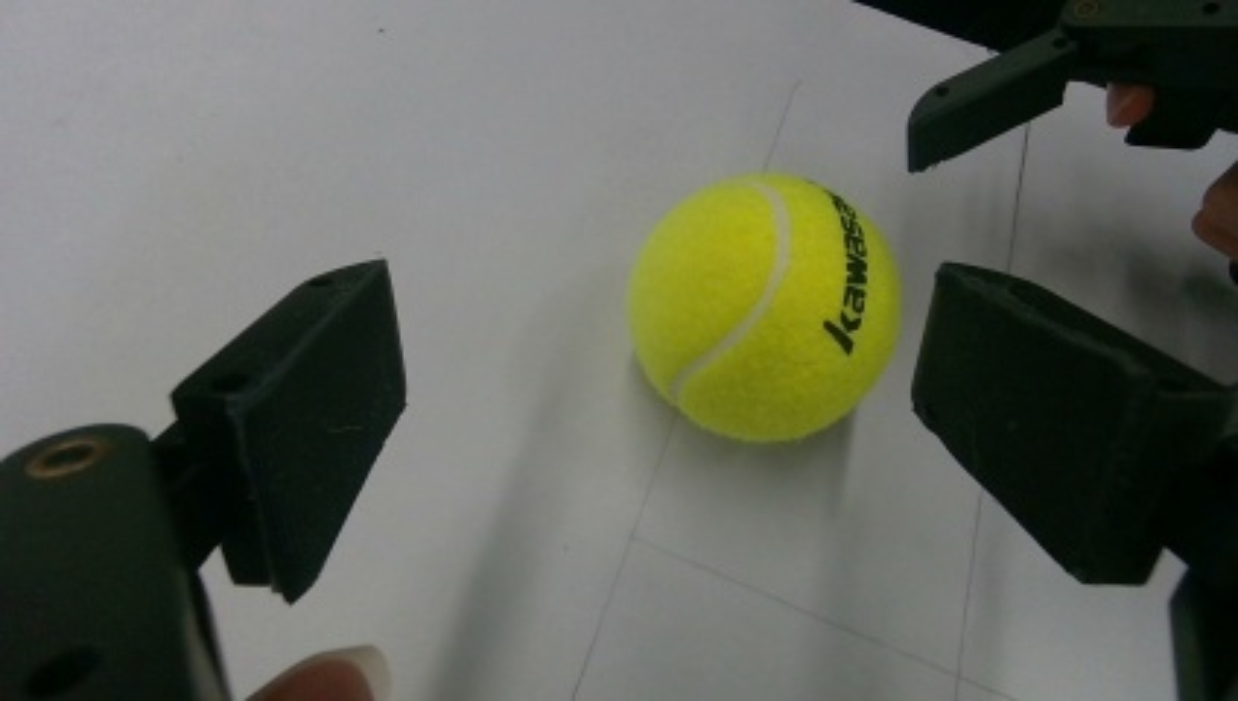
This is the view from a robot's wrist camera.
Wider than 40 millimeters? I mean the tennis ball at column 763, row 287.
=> Yep
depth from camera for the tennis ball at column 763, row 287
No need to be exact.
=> Around 133 millimeters.
